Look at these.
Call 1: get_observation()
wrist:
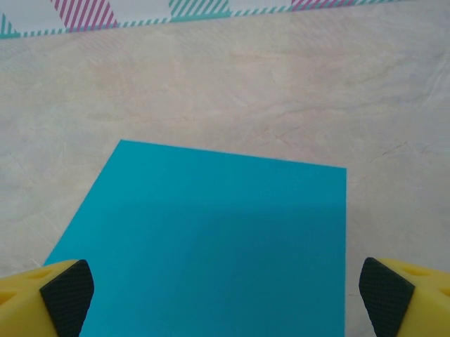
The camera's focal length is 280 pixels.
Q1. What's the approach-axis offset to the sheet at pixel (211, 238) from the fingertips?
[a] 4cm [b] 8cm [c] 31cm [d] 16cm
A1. [b] 8cm

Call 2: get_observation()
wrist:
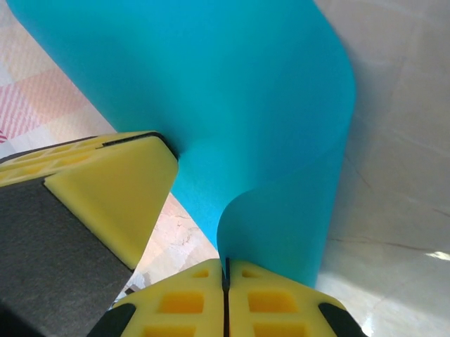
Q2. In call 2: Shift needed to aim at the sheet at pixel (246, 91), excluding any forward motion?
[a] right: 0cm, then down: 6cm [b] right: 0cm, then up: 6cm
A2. [b] right: 0cm, then up: 6cm

